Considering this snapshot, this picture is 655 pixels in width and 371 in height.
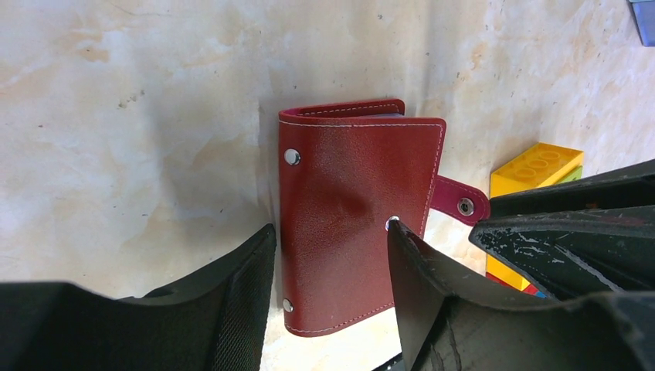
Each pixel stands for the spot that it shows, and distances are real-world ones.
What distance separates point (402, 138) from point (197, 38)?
90 millimetres

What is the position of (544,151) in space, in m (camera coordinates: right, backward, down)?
(0.160, -0.251, -0.026)

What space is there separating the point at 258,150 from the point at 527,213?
12.7 cm

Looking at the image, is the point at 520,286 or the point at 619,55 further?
the point at 619,55

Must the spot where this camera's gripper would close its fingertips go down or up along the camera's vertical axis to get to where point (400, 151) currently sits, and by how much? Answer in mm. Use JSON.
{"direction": "up", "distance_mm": 35}

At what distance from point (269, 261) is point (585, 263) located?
121mm

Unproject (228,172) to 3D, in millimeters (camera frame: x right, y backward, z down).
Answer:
(-42, -133, -5)

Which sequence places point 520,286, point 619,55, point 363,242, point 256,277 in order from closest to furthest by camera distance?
point 256,277, point 363,242, point 520,286, point 619,55

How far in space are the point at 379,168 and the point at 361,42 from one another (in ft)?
0.183

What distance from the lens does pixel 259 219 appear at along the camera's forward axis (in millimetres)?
147

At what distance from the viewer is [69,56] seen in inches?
3.76

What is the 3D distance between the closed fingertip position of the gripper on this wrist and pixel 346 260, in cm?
1.8

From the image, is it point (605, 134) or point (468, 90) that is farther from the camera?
point (605, 134)

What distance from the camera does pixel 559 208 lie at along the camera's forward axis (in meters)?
0.148

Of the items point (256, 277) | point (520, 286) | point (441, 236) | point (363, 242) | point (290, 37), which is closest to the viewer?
point (256, 277)

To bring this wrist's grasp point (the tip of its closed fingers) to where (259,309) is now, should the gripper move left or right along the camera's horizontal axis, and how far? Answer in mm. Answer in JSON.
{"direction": "left", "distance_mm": 24}

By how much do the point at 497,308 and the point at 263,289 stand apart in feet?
0.267

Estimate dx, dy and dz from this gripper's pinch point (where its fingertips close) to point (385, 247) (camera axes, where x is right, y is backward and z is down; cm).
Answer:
(2.6, -1.9, 1.2)

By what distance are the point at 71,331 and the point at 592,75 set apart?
361mm

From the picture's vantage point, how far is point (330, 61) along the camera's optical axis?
14.2 cm

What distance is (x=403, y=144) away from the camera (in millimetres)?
150

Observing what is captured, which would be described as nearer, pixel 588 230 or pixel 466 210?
pixel 588 230

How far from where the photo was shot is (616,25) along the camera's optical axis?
0.889ft

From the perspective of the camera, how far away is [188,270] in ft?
0.450

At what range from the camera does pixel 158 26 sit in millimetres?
105

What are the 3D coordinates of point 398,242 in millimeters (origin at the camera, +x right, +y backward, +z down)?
(23, -119, 20)

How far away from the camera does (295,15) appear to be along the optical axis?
0.127 meters
